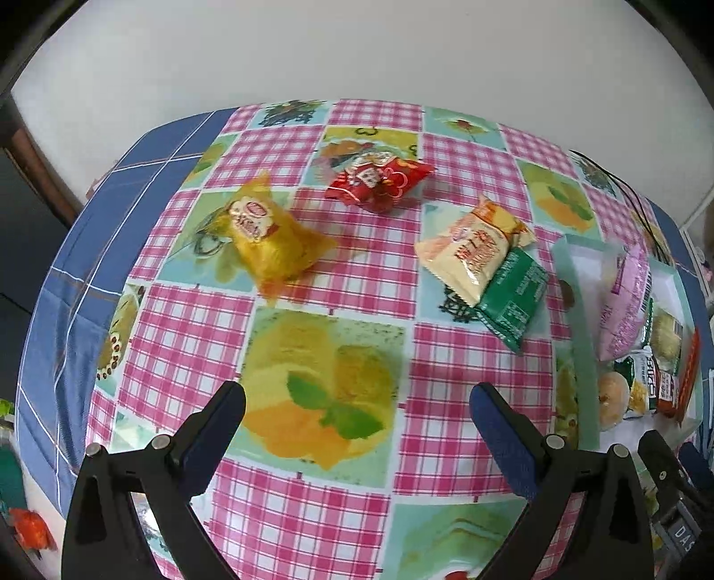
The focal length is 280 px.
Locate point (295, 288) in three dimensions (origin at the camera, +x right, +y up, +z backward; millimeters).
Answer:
(-47, 14, -214)

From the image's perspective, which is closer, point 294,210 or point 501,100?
point 294,210

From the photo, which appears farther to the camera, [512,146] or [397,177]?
[512,146]

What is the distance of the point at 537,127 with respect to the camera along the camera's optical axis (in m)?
0.302

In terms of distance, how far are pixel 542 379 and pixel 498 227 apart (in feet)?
0.420

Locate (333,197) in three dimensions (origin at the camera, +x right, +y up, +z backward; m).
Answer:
(-0.021, 0.102, -0.244)

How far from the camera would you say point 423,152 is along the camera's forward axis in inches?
10.87

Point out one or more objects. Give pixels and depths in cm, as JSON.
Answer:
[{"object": "flat green foil pack", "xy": [512, 294], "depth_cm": 18.0}, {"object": "crinkly yellow pouch", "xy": [274, 236], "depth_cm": 17.9}, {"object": "cream-and-orange pillow pack", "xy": [475, 249], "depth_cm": 18.7}, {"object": "glossy checked tablecloth", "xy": [446, 428], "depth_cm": 16.9}, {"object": "puffed red packet", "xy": [377, 183], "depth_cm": 20.6}]

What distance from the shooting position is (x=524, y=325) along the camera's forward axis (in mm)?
171

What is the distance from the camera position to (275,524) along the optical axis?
5.49 inches

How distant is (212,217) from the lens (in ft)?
0.824

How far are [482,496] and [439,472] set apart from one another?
0.042 m

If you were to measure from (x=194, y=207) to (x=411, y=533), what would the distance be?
0.368m

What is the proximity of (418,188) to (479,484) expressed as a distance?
0.268 metres

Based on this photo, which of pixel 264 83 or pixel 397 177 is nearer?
pixel 397 177

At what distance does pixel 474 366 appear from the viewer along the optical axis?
0.186m

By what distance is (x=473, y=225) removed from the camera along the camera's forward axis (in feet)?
0.639

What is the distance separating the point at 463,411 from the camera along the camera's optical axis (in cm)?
17.3
